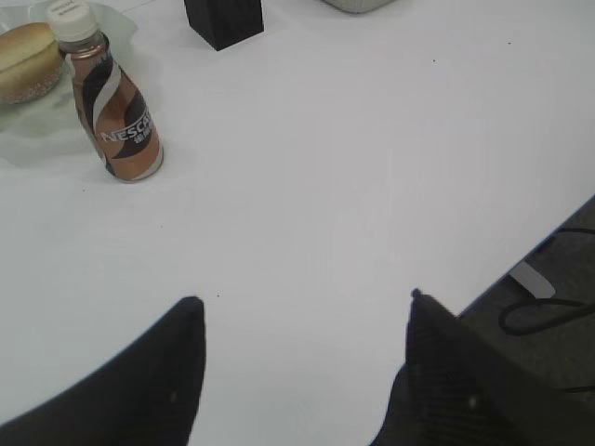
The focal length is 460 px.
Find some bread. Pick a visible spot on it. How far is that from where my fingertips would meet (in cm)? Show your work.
Where the fingertips would meet: pixel (306, 327), depth ≈ 12.0 cm
Bread: pixel (30, 56), depth ≈ 48.8 cm
Ahead = object depth - fingertip depth = 48.8 - 12.0 = 36.8 cm
Right of the fingertips ≈ -28.6 cm
Down from the fingertips ≈ -19.1 cm
Distance = sqrt(ahead^2 + right^2 + down^2) = sqrt(36.8^2 + (-28.6)^2 + (-19.1)^2) = 50.4 cm
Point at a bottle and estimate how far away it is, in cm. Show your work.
Pixel: (112, 111)
Opposite edges: (76, 102), (127, 76)
Size in the image = sqrt((127 - 76)^2 + (102 - 76)^2) = 57 px
Actual size ≈ 4.6 cm
Depth = focal length * actual size / size in the image = 460 * 4.6 / 57 = 37.1 cm
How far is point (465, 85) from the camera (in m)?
0.524
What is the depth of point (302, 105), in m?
0.510
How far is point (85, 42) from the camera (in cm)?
34.2
